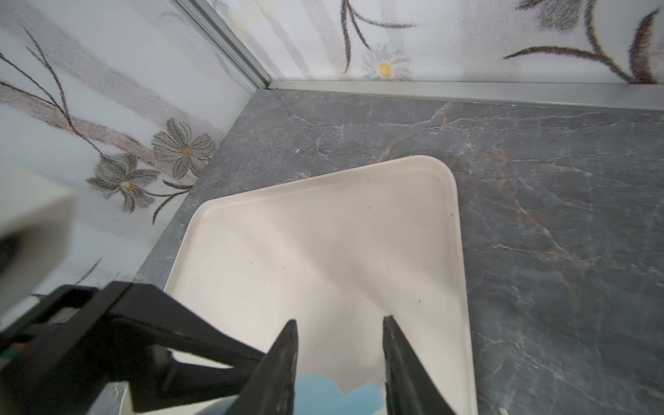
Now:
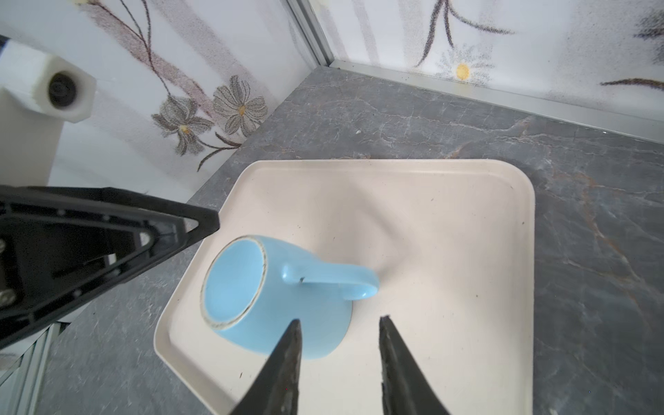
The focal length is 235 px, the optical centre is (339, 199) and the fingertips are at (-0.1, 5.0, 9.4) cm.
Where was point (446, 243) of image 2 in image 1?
[386, 250]
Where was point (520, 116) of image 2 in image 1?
[438, 104]
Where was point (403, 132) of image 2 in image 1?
[338, 142]
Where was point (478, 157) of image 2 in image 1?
[405, 155]
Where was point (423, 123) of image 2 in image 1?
[355, 129]
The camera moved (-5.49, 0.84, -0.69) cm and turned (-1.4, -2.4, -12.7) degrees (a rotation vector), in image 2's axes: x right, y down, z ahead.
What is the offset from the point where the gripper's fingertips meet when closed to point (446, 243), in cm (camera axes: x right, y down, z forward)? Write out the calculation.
Match in image 1: (386, 250)
Lens distortion: small
Corrected for the turn = (386, 250) rotated by (1.4, 2.4, 12.7) degrees = (384, 255)
Disparity in x = 384 - 446 = -62 px
Pixels from centre = 384 - 339 = 45 px
Depth = (focal length · move right - pixels from centre · move ahead) / disparity = (235 · (-5.49) - 45 · (-0.69)) / (-62) = (-1290.15 - (-31.05)) / (-62) = -1259.1 / (-62) = 20.3 cm
Right of the camera ≈ 9.2 cm
Down from the camera ≈ 3.5 cm
Offset = (right, down, depth) - fingertips = (9.2, 3.5, 20.3) - (-0.1, 5.0, 9.4) = (9.3, -1.5, 10.9) cm
Would the fingertips close on that exact spot? no
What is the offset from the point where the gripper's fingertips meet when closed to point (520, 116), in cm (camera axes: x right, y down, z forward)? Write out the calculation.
Match in image 1: (438, 104)
Lens distortion: small
Corrected for the turn = (438, 104) rotated by (1.4, 2.4, 12.7) degrees = (471, 121)
Disparity in x = 471 - 520 = -49 px
Pixels from centre = 471 - 339 = 132 px
Depth = (focal length · move right - pixels from centre · move ahead) / disparity = (235 · (-5.49) - 132 · (-0.69)) / (-49) = (-1290.15 - (-91.08)) / (-49) = -1199.07 / (-49) = 24.5 cm
Right of the camera ≈ 18.8 cm
Down from the camera ≈ -8.1 cm
Offset = (right, down, depth) - fingertips = (18.8, -8.1, 24.5) - (-0.1, 5.0, 9.4) = (18.9, -13.1, 15.1) cm
Would the fingertips close on that exact spot? no
